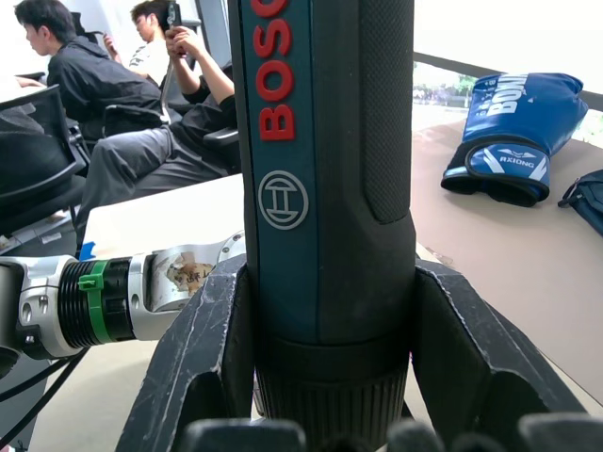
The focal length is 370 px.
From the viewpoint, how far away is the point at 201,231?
1.635 ft

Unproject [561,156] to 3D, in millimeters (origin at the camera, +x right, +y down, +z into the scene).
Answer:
(408, -108, 576)

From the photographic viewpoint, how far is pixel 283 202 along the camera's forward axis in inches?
2.76

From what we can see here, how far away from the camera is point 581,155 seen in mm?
572

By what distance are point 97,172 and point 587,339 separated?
3.902 feet

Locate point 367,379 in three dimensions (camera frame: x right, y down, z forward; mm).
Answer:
(14, 33, 79)

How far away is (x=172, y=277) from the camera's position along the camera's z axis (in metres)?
0.237

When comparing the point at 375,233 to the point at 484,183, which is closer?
the point at 375,233

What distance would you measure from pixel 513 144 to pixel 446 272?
1.660ft

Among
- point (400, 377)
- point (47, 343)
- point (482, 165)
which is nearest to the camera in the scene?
point (400, 377)

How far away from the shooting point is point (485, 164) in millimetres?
483

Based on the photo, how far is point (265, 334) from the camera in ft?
0.268

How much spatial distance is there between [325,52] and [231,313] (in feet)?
0.157

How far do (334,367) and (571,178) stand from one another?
0.587 metres

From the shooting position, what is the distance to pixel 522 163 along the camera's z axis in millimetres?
472

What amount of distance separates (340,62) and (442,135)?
0.698m

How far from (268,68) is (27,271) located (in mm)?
237

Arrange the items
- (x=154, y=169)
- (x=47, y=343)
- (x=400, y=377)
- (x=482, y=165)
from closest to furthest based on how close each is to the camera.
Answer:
(x=400, y=377)
(x=47, y=343)
(x=482, y=165)
(x=154, y=169)

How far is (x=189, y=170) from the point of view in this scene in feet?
4.199

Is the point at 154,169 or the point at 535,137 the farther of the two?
the point at 154,169

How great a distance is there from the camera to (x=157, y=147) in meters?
1.273

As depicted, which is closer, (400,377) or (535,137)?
(400,377)

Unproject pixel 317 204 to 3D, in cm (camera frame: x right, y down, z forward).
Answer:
(0.3, -0.4, 6.8)
